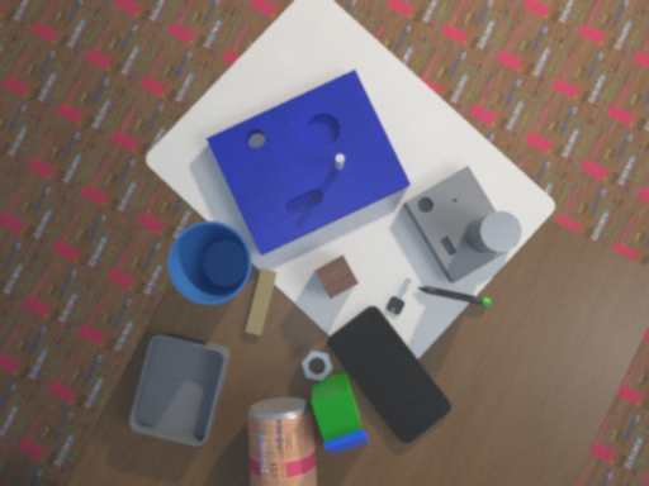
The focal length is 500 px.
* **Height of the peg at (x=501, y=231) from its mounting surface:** 59 millimetres
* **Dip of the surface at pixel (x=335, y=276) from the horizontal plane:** 0°
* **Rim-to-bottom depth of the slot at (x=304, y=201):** 11 millimetres
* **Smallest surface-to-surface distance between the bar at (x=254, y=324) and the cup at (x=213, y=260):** 12 millimetres
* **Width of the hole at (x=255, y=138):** 22 millimetres
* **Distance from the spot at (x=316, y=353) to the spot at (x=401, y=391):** 112 millimetres
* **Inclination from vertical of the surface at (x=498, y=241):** 90°
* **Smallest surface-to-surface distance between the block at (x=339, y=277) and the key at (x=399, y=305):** 45 millimetres
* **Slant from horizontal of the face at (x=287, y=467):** 13°
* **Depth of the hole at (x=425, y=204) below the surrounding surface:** 14 millimetres
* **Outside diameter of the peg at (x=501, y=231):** 44 millimetres
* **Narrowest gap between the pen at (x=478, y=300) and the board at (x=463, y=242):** 9 millimetres
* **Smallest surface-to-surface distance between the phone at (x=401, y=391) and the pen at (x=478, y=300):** 51 millimetres
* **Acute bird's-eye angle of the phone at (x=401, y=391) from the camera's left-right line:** 53°
